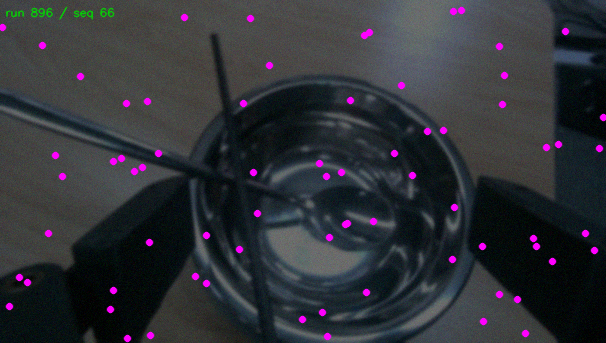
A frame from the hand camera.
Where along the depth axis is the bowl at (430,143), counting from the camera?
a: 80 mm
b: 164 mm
b
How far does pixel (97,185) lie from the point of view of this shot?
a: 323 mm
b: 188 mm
b
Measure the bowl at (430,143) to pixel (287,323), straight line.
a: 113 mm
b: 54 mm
a
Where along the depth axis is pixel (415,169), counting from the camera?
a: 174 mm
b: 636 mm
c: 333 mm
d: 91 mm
a
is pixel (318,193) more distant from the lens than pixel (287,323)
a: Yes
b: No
a
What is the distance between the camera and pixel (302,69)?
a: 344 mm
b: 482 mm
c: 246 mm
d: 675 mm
c
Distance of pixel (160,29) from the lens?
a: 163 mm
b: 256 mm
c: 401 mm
b
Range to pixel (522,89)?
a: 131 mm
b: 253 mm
b
